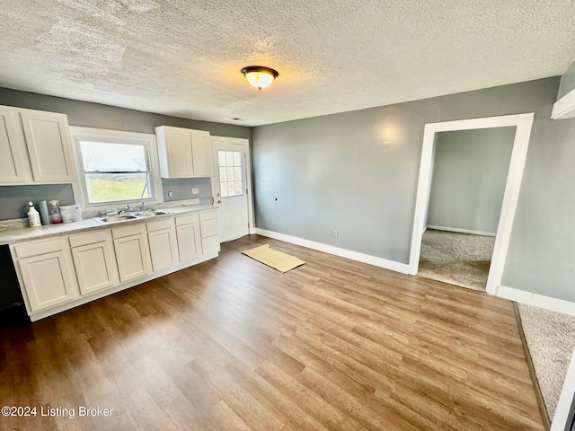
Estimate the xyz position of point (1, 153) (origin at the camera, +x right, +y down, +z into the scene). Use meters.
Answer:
(-2.85, -0.61, 2.26)

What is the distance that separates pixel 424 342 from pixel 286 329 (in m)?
1.31

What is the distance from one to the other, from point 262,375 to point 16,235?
2772 mm

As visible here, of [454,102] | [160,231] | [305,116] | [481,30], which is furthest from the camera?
[305,116]

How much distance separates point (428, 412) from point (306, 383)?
0.82 metres

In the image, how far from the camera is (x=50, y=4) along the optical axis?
1212 millimetres

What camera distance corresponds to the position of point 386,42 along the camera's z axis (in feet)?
5.30

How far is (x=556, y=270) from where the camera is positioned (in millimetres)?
2477

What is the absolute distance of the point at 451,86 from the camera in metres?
2.52

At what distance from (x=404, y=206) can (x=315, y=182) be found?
1600 millimetres

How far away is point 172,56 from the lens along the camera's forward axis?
5.88 feet

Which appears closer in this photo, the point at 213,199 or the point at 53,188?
the point at 53,188

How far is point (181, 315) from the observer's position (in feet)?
8.34

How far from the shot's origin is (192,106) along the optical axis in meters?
3.25

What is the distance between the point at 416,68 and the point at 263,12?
1516 millimetres

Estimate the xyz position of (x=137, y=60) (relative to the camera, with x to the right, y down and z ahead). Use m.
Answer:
(-1.23, -1.27, 1.86)

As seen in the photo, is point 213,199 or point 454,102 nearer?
point 454,102

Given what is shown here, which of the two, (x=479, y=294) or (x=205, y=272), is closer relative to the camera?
(x=479, y=294)

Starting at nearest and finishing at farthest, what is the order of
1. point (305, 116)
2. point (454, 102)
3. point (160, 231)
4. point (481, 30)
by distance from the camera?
point (481, 30) → point (454, 102) → point (160, 231) → point (305, 116)

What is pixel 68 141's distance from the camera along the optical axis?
262 cm

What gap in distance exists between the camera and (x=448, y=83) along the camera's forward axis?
241cm

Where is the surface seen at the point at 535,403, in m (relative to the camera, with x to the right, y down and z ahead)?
(1.71, 1.29, 1.56)

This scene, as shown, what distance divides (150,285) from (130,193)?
1.45m
